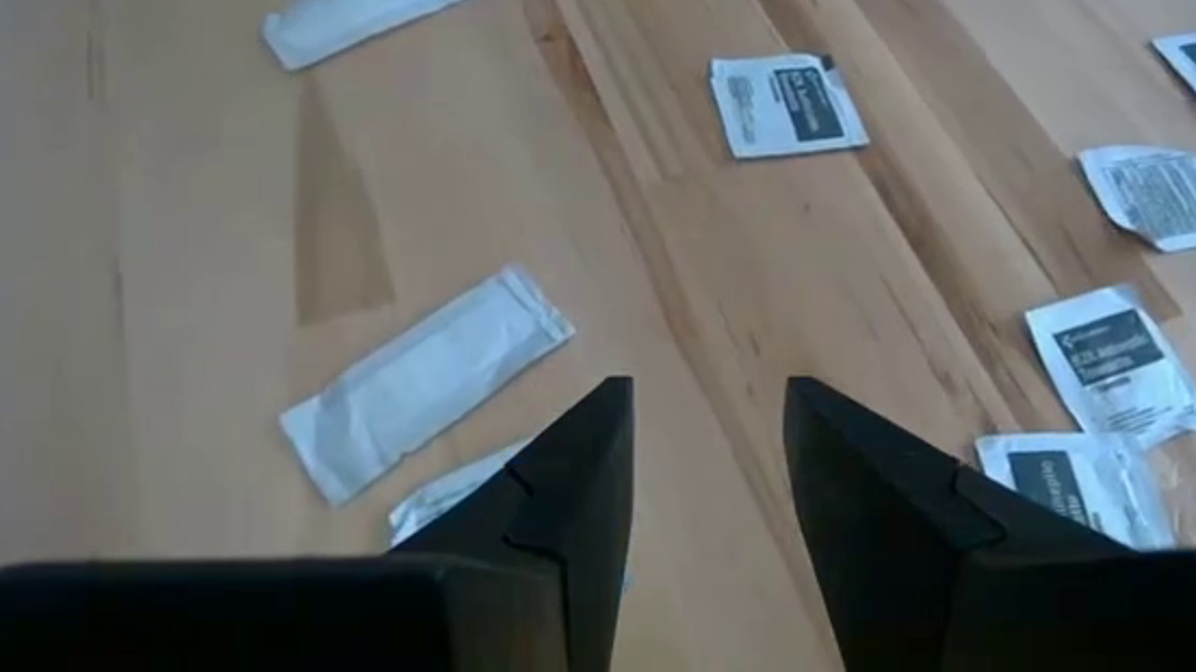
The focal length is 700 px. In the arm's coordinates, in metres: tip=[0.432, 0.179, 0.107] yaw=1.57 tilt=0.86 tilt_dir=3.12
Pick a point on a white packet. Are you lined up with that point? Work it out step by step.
White packet: at (438, 369)
Spot straight below the gripper: (679, 525)
Offset right in the picture: about -0.076 m
Offset up in the picture: about 0.045 m
Picture right, in the arm's axes = (cos(yaw), sin(yaw)) = (cos(1.57), sin(1.57)) = (0.001, 1.000)
Picture up, in the arm's axes = (-sin(yaw), cos(yaw)) = (-1.000, 0.001)
Move = offset right * picture right + offset up * picture up = -0.076 * (0.001, 1.000) + 0.045 * (-1.000, 0.001) = (-0.045, -0.076) m
Target = tip + move = (0.432, 0.179) + (-0.045, -0.076) = (0.387, 0.103) m
Length of the move = sqrt((-0.045)^2 + (-0.076)^2) = 0.088 m
Lined up (within 0.02 m)? 0.088 >= 0.02, so no
